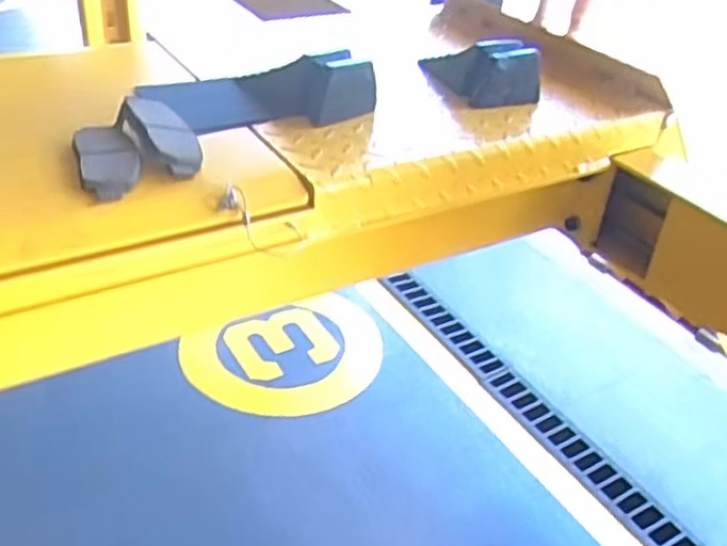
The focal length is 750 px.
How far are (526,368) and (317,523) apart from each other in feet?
3.345

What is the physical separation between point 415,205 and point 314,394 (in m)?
1.432

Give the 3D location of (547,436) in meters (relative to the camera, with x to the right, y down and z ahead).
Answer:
(0.496, 0.441, 2.025)

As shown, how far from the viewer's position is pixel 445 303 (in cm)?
250.3

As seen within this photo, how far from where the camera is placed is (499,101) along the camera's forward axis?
3.094 ft

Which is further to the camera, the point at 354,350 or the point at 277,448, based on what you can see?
the point at 354,350

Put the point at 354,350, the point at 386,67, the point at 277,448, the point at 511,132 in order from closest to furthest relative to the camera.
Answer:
the point at 511,132 < the point at 386,67 < the point at 277,448 < the point at 354,350

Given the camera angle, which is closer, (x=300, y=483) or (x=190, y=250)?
(x=190, y=250)

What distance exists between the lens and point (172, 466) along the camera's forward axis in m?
1.913

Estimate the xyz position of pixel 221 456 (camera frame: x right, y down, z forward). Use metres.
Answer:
(-0.372, 0.481, 1.965)

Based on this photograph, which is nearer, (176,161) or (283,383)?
(176,161)

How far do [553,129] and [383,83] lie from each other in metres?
0.444

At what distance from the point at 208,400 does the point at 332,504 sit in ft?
1.494

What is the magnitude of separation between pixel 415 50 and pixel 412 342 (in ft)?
4.172

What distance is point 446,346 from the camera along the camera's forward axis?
2355mm

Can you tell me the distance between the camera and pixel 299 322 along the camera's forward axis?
238.0 centimetres

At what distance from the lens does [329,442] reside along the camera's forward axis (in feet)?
6.764

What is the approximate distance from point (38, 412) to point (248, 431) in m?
0.535

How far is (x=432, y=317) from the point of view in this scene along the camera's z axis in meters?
2.474

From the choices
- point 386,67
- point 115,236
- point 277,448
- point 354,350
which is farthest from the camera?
point 354,350

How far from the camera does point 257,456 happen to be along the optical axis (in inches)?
78.39

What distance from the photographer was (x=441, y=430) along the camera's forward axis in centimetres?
204.9

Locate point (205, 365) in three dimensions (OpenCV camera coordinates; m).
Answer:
(-0.469, 0.273, 2.225)
